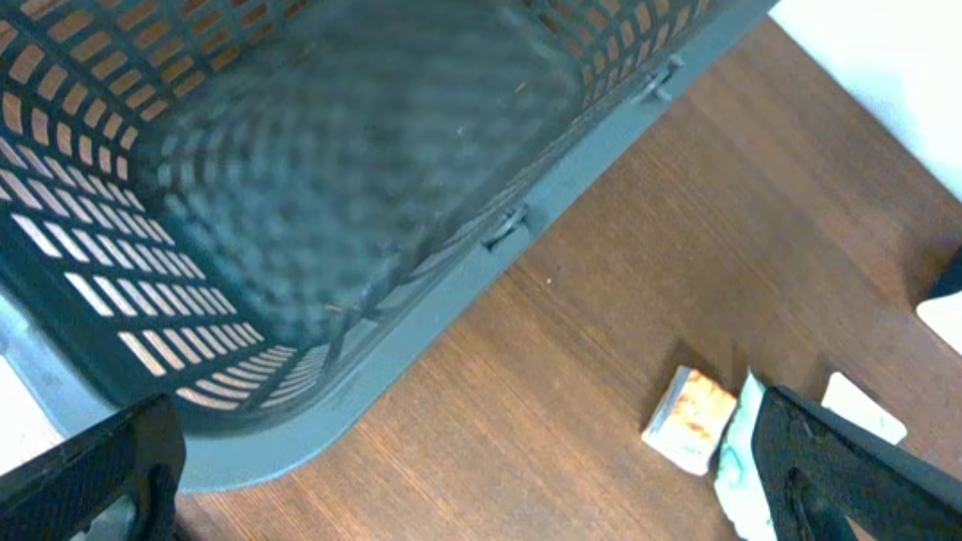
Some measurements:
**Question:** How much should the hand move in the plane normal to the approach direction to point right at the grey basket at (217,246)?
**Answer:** left 20.3 centimeters, then down 15.0 centimeters

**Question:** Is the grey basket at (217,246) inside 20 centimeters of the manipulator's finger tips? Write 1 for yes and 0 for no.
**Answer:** 0

